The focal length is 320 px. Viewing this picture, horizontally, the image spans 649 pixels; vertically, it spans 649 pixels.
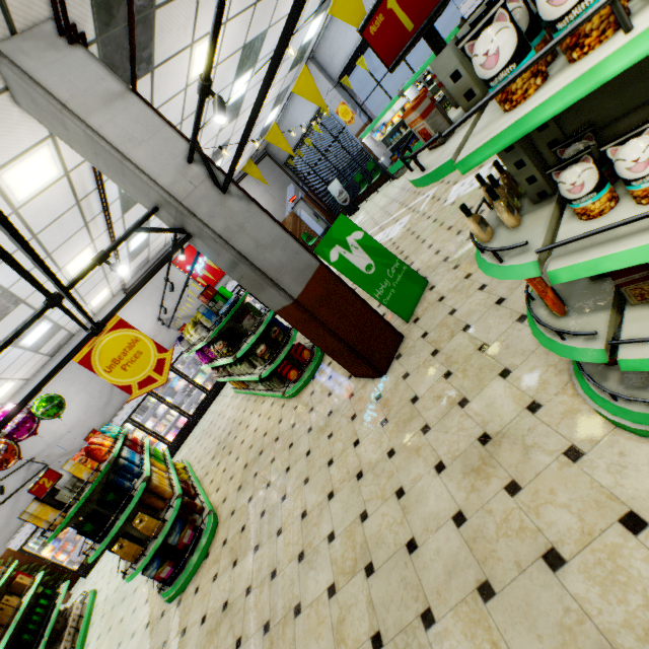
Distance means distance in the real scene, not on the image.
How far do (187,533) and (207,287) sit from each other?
396 cm

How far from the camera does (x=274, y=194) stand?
15516 mm

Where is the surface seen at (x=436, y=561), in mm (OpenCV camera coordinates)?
(779, 1646, 2256)

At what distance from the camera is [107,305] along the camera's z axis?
457 inches

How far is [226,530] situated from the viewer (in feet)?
15.9

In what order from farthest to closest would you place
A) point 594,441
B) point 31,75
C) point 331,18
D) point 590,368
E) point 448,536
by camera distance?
point 331,18
point 31,75
point 448,536
point 590,368
point 594,441

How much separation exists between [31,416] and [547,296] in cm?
821

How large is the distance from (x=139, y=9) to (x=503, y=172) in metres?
4.74

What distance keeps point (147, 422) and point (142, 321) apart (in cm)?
364

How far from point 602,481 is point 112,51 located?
20.5 feet

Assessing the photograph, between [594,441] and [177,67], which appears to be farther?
[177,67]

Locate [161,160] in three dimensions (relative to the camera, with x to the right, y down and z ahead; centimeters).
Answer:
(-167, -168, 333)

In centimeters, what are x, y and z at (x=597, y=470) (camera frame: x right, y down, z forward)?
(159, 85, 189)

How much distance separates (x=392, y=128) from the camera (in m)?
11.6

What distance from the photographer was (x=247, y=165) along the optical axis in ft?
10.1

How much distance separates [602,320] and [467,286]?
2.56m

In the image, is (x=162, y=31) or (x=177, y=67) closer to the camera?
(x=162, y=31)

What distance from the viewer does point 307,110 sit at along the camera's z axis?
12984mm

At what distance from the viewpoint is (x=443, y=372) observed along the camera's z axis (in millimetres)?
3439

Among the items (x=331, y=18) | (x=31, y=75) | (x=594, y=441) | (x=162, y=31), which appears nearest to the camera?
(x=594, y=441)

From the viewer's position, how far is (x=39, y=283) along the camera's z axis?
8.29 feet

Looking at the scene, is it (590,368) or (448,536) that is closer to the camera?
(590,368)

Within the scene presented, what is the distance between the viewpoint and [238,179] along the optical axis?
14.7 m
